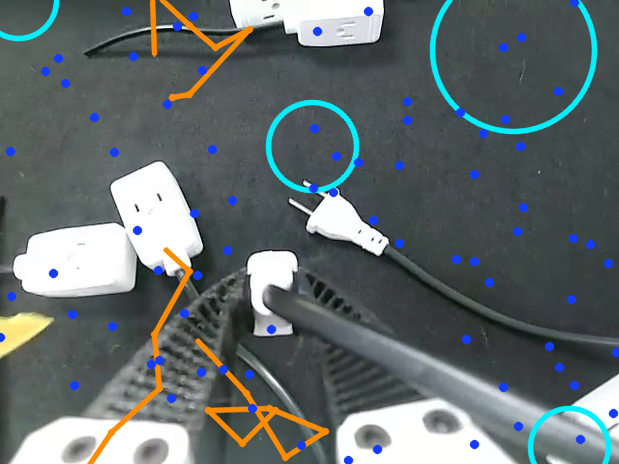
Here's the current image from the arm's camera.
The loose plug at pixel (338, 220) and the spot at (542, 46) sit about 6.4 inches from each other.
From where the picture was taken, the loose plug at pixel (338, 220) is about 8.4 inches away.
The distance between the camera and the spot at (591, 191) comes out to 8.6 inches.
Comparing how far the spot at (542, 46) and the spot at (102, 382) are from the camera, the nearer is the spot at (102, 382).
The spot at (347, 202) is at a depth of 8.6 inches.
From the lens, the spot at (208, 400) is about 3.3 inches away.
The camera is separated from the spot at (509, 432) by 2.7 inches.
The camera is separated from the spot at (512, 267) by 8.2 inches.
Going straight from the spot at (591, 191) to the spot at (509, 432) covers 7.5 inches.
